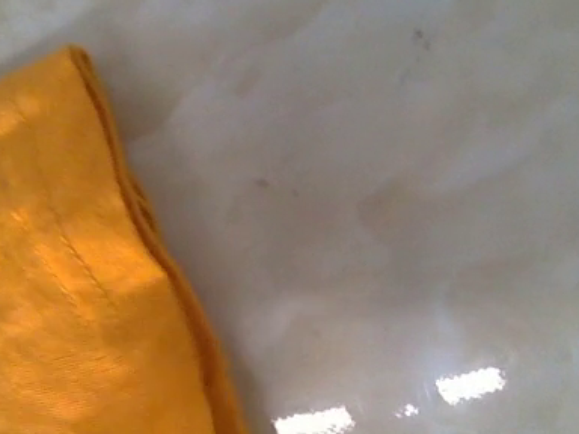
Input: The point at (343, 187) — depth?
A) 22.5cm
B) 3.3cm
C) 11.8cm
D) 6.2cm
Output: C
Input: the depth at the bare counter seen at (436, 136)?
A) 11.7cm
B) 5.5cm
C) 2.5cm
Output: A
Input: please estimate depth for the point at (5, 341)
A) 1.8cm
B) 6.3cm
C) 11.8cm
D) 3.4cm
Output: C
Input: How far are the point at (435, 3) and the bare counter seen at (436, 136) from each other in cm?
Output: 2.3cm
